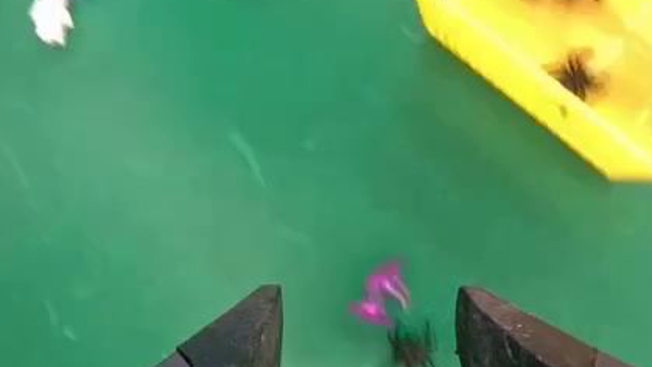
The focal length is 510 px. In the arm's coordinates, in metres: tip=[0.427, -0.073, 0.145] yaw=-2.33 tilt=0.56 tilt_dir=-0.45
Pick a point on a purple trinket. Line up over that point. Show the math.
Purple trinket: at (382, 290)
Going straight down, the gripper lands at: (409, 315)
Offset right in the image ≈ -0.014 m
Offset up in the image ≈ 0.013 m
Image right, in the arm's axes = (cos(yaw), sin(yaw)) = (cos(-2.33), sin(-2.33)) = (-0.688, -0.725)
Image up, in the arm's axes = (-sin(yaw), cos(yaw)) = (0.725, -0.688)
Move = offset right × image right + offset up × image up = -0.014 × (-0.688, -0.725) + 0.013 × (0.725, -0.688) = (0.019, 0.001) m
Target = tip + move = (0.427, -0.073) + (0.019, 0.001) = (0.446, -0.072) m
Length of the move = √(0.019² + 0.001²) = 0.019 m
Lined up to begin with (within 0.02 m)? 0.019 < 0.02, so yes
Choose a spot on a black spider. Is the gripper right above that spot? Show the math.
Black spider: at (413, 350)
Going straight down, the gripper lands at: (409, 315)
Offset right in the image ≈ 0.002 m
Offset up in the image ≈ -0.016 m
Image right, in the arm's axes = (cos(yaw), sin(yaw)) = (cos(-2.33), sin(-2.33)) = (-0.688, -0.725)
Image up, in the arm's axes = (-sin(yaw), cos(yaw)) = (0.725, -0.688)
Move = offset right × image right + offset up × image up = 0.002 × (-0.688, -0.725) + (-0.016) × (0.725, -0.688) = (-0.013, 0.010) m
Target = tip + move = (0.427, -0.073) + (-0.013, 0.010) = (0.414, -0.063) m
Length of the move = √((-0.013)² + 0.010²) = 0.016 m
Lined up (within 0.02 m)? 0.016 < 0.02, so yes
